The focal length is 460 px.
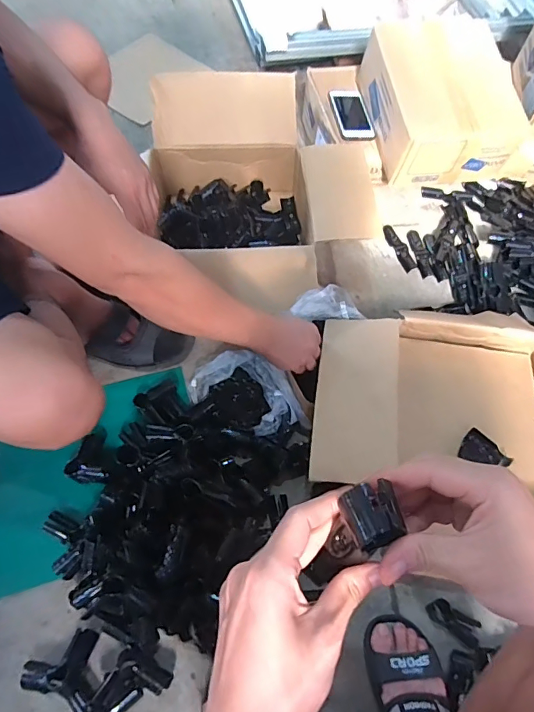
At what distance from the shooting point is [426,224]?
108.4 cm

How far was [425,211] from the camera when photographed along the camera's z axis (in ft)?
3.645

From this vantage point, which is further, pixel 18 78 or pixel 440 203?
pixel 440 203

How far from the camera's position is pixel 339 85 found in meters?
1.118

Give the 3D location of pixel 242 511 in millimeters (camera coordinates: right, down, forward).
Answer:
(-36, 241, 704)

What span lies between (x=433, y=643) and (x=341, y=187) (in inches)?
32.94

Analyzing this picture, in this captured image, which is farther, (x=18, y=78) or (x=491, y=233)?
(x=491, y=233)

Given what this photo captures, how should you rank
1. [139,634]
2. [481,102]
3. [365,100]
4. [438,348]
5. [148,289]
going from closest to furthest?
[148,289] < [139,634] < [438,348] < [481,102] < [365,100]

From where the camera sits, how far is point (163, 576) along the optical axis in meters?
0.639

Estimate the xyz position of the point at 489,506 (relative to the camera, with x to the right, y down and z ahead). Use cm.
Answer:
(13.2, 8.9, 25.9)

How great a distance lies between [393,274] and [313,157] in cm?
30.0

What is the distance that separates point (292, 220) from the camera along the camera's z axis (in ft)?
3.266

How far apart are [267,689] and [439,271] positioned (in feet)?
3.117

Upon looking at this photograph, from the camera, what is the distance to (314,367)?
803mm

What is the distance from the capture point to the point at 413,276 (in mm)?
1033

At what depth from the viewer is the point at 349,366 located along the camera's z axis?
77.0 centimetres

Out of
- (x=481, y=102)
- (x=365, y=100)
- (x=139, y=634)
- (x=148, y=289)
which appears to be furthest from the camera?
(x=365, y=100)

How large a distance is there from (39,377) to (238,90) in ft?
2.580

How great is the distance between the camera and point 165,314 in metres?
0.605

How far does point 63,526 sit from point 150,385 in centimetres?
27.5

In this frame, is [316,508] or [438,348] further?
[438,348]

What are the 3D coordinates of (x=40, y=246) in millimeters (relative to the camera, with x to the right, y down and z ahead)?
(-234, -112, 505)

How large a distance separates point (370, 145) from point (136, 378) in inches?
28.58
